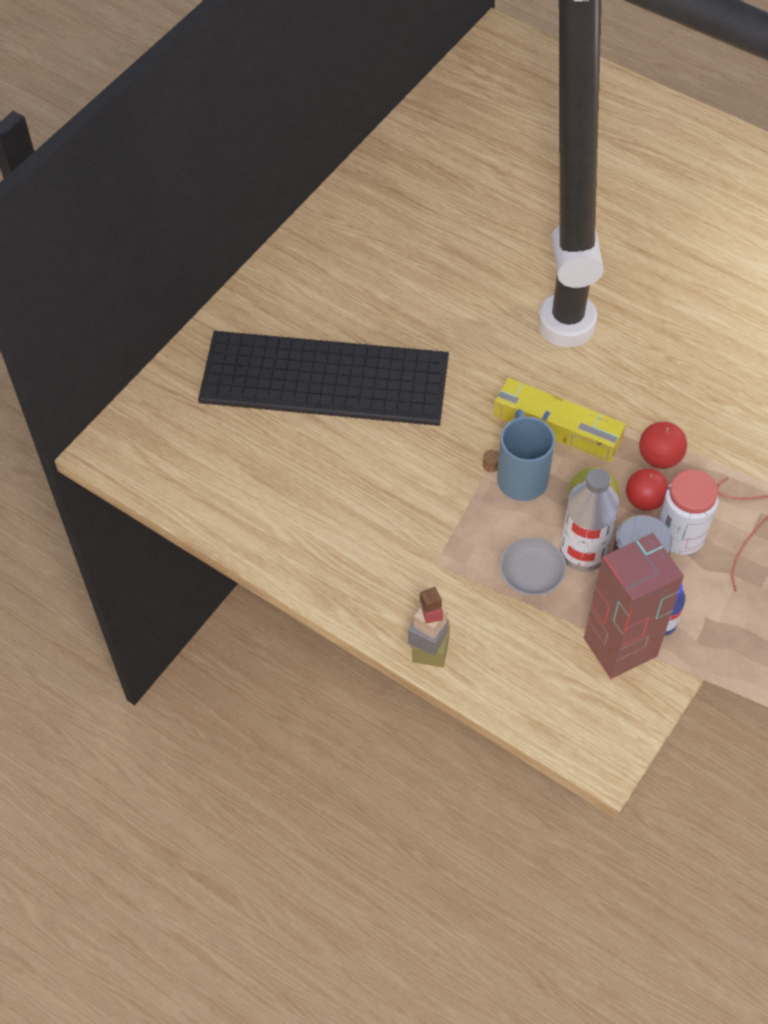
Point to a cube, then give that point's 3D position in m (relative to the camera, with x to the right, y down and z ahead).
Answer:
[430,599], at (0.058, 0.109, 1.875)

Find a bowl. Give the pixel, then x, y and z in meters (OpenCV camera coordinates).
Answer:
(533, 566), at (0.205, 0.075, 2.073)

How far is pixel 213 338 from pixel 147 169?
0.33 metres

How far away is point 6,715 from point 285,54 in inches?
54.42

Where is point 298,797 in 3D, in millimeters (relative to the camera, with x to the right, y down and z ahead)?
(-157, 525, 2775)

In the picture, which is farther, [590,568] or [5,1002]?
[5,1002]

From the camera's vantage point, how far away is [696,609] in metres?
2.04

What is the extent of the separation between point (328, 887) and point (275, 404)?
37.60 inches

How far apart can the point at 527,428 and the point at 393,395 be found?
222 mm

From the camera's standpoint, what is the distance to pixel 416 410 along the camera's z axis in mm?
2198

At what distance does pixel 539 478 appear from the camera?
6.864ft

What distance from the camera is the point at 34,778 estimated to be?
2.80 meters

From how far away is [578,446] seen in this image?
217.1 cm

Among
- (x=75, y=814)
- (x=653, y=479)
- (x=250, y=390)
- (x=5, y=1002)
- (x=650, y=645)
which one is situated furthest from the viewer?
(x=75, y=814)

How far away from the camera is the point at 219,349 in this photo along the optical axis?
7.414 ft

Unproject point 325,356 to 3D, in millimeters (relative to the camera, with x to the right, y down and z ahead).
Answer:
(-87, -232, 2251)

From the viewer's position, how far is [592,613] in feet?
6.38

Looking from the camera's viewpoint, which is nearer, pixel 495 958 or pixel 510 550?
pixel 510 550

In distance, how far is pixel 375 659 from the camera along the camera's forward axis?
200.6cm
